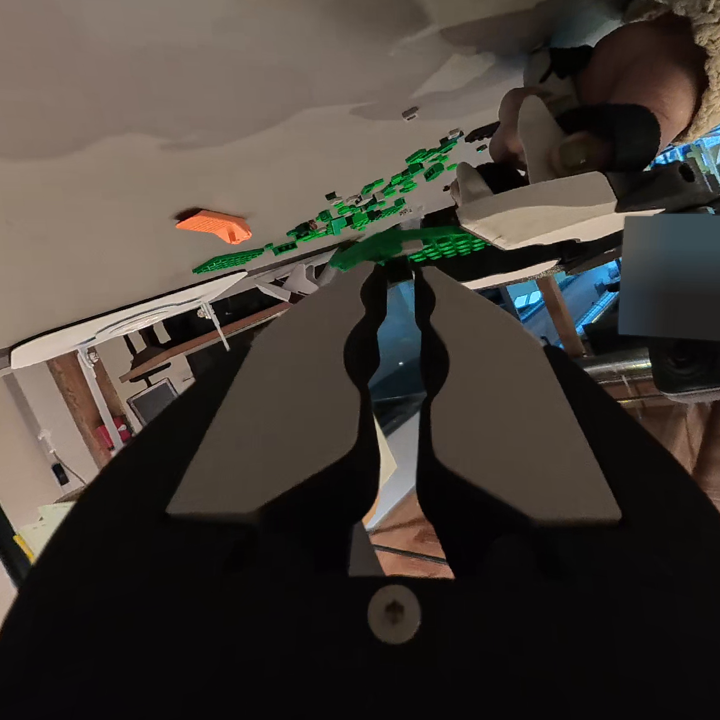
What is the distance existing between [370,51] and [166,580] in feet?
0.537

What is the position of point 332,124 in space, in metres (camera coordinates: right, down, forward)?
(-0.012, -0.112, 0.199)

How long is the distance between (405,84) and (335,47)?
6.1cm

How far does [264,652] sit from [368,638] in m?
0.011

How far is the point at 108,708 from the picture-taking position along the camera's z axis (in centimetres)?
5.0

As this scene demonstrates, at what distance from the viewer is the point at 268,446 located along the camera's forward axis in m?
0.077

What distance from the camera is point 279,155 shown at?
213 millimetres

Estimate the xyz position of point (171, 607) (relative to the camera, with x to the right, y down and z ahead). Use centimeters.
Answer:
(-2.0, 2.7, 5.6)

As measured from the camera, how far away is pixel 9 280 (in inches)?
9.52

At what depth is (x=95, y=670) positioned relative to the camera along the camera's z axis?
0.052 meters

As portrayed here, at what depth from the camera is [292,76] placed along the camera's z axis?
0.145 m

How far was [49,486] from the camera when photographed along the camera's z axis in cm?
338.0

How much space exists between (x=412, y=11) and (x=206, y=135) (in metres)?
0.086

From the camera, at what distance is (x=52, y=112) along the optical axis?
0.394ft

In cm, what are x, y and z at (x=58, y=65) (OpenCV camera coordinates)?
(-7.0, -7.0, 10.4)

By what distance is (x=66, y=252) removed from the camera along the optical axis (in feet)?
0.763
